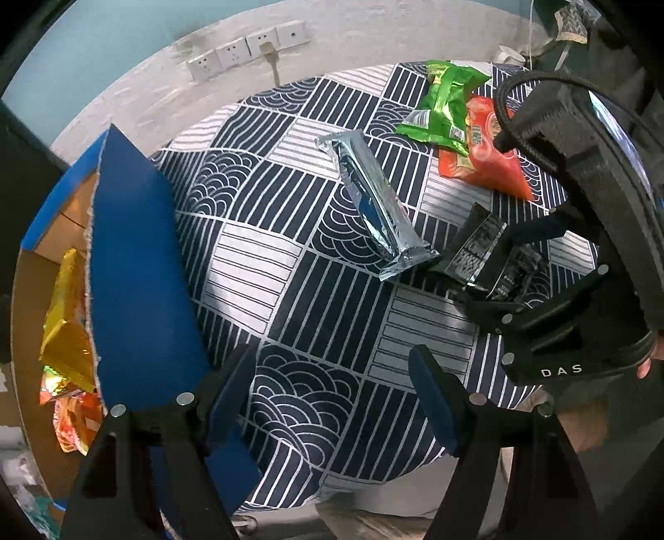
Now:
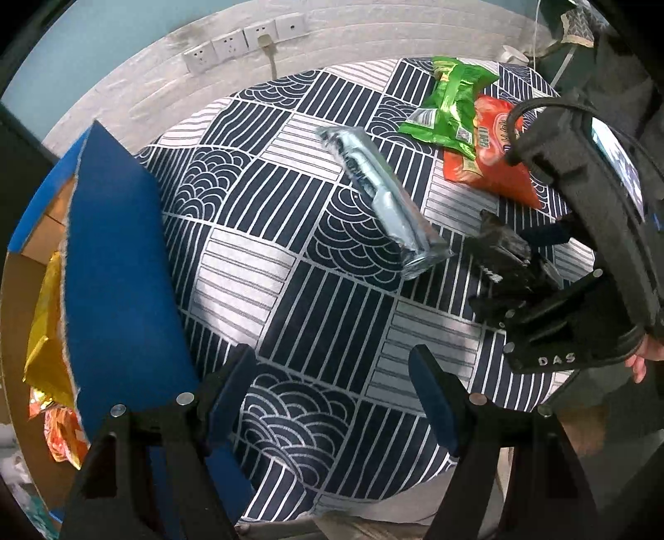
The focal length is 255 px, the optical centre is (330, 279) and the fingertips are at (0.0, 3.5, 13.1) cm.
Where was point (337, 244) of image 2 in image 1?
[340, 235]
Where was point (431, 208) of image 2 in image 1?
[427, 202]
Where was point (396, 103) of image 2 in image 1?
[393, 106]
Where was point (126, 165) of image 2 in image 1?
[140, 167]
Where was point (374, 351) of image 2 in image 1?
[375, 333]
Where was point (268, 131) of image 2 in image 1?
[274, 134]
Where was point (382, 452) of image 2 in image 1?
[384, 433]
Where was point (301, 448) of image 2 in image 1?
[307, 426]
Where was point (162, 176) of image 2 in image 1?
[174, 177]
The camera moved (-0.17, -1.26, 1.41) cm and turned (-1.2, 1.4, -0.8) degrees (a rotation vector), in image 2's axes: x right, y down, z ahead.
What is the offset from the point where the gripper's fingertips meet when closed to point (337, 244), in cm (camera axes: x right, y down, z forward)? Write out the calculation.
In image 1: (340, 235)
Lens distortion: small
Corrected for the turn = (340, 235) rotated by (1.2, -1.4, 0.8) degrees = (334, 230)
Shift in y = 230 - 244 = -14 px
Pixels from centre = 230 - 279 = -49 px
Depth = (focal length * move down - pixels from centre * move ahead) / shift = (255 * (-1.26) - (-49) * 1.41) / (-14) = (-321.3 - (-69.09)) / (-14) = -252.21 / (-14) = 18.0 cm
Right of the camera = (x - centre x) * depth / focal length = (337 - 330) * 18.0 / 255 = 0.5 cm
Down from the camera = (y - centre y) * depth / focal length = (244 - 279) * 18.0 / 255 = -2.5 cm
From the fingertips = (right, down, depth) - fingertips = (0.5, -2.5, 18.0) - (0.0, 3.5, 13.1) = (0.5, -6.0, 4.9) cm
Would closing now pinch that exact spot? no
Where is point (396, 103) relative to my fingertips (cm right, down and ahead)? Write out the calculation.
In image 1: (393, 106)
Lens distortion: too large to triangulate
Depth ≈ 22.5 cm
Right of the camera ≈ 7.2 cm
Down from the camera ≈ -19.4 cm
From the fingertips = (right, down, depth) - fingertips = (7.2, -19.4, 22.5) - (0.0, 3.5, 13.1) = (7.2, -22.9, 9.4) cm
Would closing now pinch that exact spot? no
